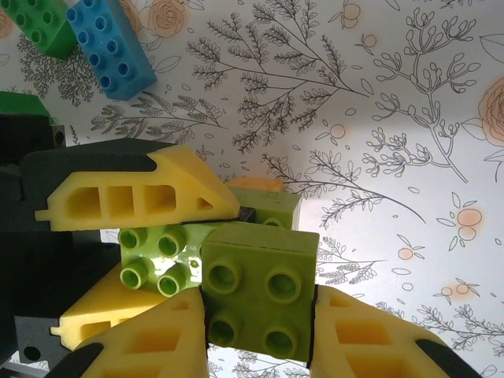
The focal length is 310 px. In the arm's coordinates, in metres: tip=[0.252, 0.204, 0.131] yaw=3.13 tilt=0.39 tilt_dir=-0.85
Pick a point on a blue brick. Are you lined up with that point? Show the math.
Blue brick: pixel (111, 51)
Spot straight below the gripper: (258, 305)
Offset right in the picture ~ -0.120 m
Offset up in the picture ~ 0.110 m
Picture right, in the arm's axes = (cos(yaw), sin(yaw)) = (cos(3.13), sin(3.13)) = (-1.000, 0.012)
Picture up, in the arm's axes = (-sin(yaw), cos(yaw)) = (-0.012, -1.000)
Move = offset right * picture right + offset up * picture up = -0.120 * (-1.000, 0.012) + 0.110 * (-0.012, -1.000) = (0.119, -0.111) m
Target = tip + move = (0.252, 0.204) + (0.119, -0.111) = (0.371, 0.093) m
Length of the move = sqrt(0.119**2 + (-0.111)**2) = 0.163 m
Lined up (within 0.02 m)? 0.163 >= 0.02, so no
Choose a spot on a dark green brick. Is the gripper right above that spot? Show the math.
Dark green brick: pixel (35, 27)
Spot straight below the gripper: (258, 305)
Offset right in the picture ~ -0.181 m
Offset up in the picture ~ 0.131 m
Picture right, in the arm's axes = (cos(yaw), sin(yaw)) = (cos(3.13), sin(3.13)) = (-1.000, 0.012)
Picture up, in the arm's axes = (-sin(yaw), cos(yaw)) = (-0.012, -1.000)
Move = offset right * picture right + offset up * picture up = -0.181 * (-1.000, 0.012) + 0.131 * (-0.012, -1.000) = (0.179, -0.133) m
Target = tip + move = (0.252, 0.204) + (0.179, -0.133) = (0.431, 0.071) m
Length of the move = sqrt(0.179**2 + (-0.133)**2) = 0.223 m
Lined up (within 0.02 m)? 0.223 >= 0.02, so no
